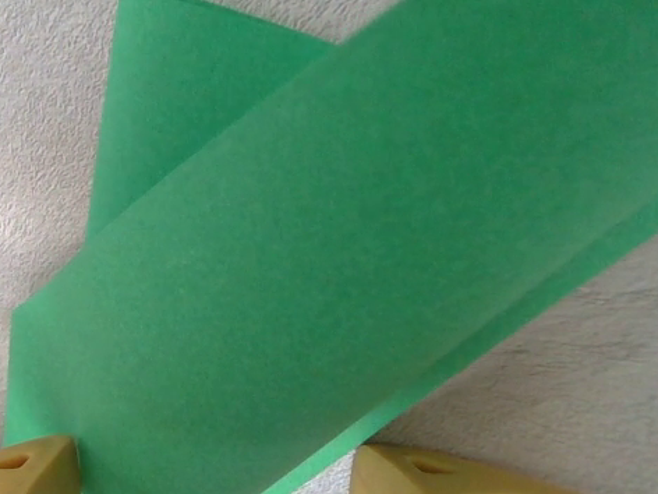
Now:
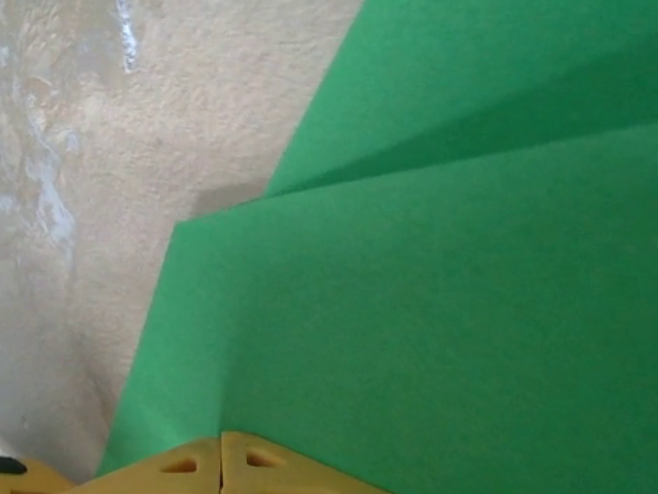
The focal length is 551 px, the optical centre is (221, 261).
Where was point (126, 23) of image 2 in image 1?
out of view
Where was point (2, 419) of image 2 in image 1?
out of view
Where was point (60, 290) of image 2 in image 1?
out of view
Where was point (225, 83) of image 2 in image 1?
out of view
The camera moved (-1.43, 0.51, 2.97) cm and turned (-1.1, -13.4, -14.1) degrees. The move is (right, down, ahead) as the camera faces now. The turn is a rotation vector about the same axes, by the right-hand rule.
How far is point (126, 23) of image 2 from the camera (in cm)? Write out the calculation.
In image 1: out of view, so can't triangulate
Depth by eye ≈ 8.4 cm
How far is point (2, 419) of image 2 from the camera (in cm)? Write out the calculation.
In image 1: out of view, so can't triangulate
Depth by eye ≈ 16.8 cm
